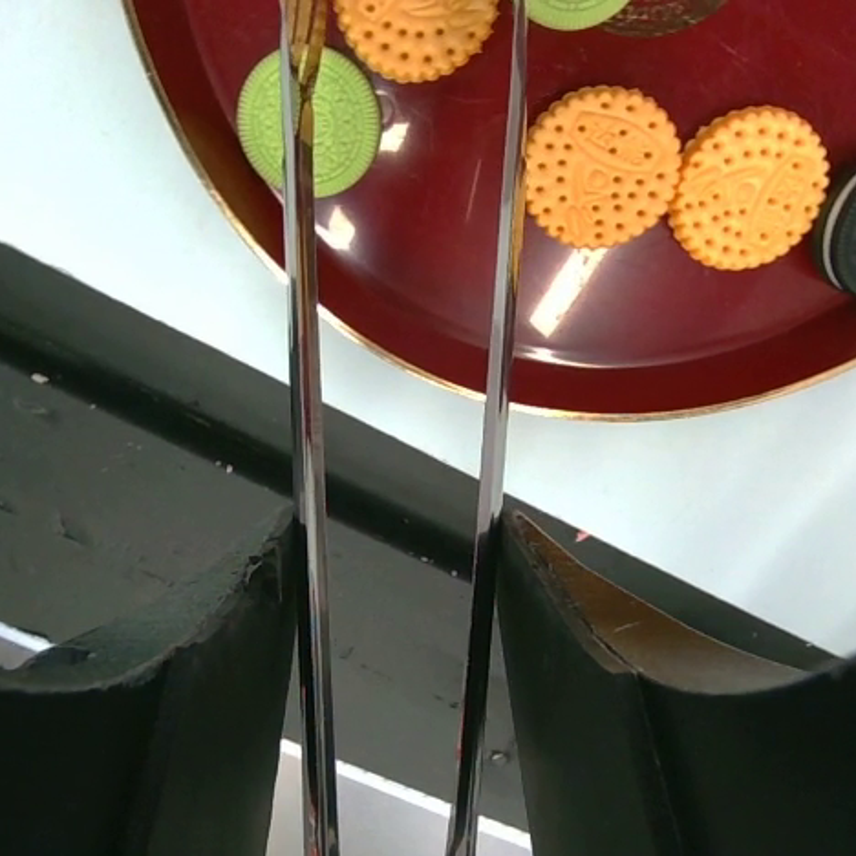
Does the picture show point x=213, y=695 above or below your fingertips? Below.
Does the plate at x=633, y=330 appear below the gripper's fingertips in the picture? Nope.
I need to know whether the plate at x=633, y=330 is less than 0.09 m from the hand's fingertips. Nope.
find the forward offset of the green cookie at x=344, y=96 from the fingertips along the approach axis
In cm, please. 13.7 cm.
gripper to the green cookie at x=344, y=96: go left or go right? Left.
